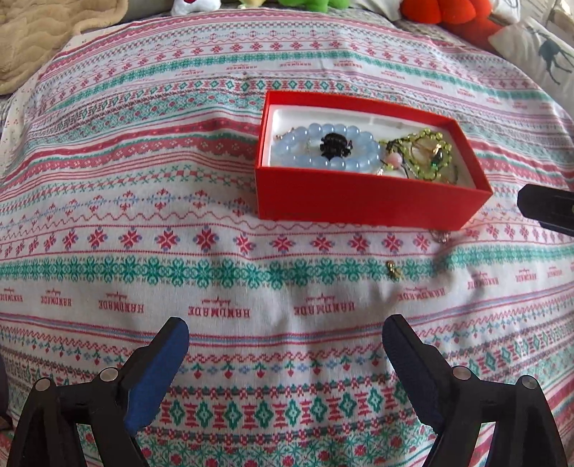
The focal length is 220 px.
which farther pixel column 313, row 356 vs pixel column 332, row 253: pixel column 332, row 253
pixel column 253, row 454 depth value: 11.6 centimetres
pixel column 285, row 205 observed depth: 18.4 centimetres
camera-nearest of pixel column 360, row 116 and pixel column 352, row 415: pixel column 352, row 415
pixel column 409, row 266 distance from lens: 18.7 centimetres
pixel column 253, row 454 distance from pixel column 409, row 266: 17.1 centimetres
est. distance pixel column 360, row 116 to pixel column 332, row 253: 12.2 centimetres
